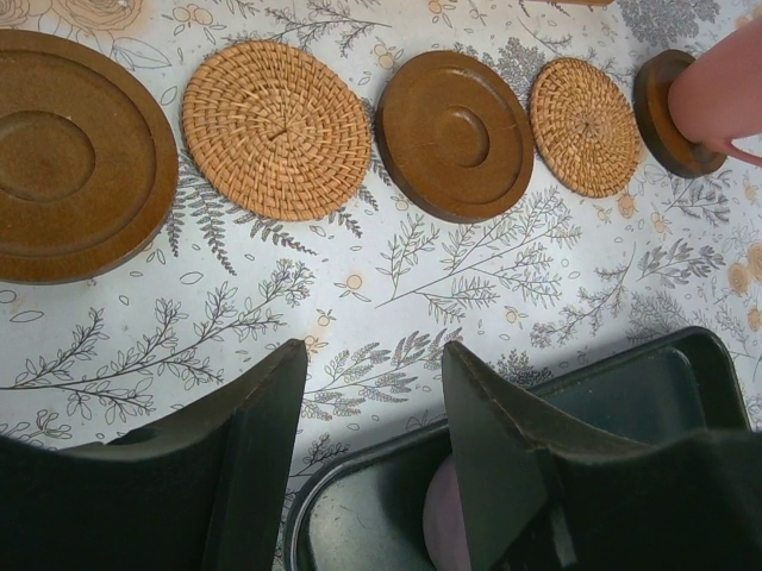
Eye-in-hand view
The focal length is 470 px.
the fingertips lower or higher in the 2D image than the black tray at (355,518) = higher
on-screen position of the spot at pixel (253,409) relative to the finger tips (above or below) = below
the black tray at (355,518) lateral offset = 1.1 cm to the left
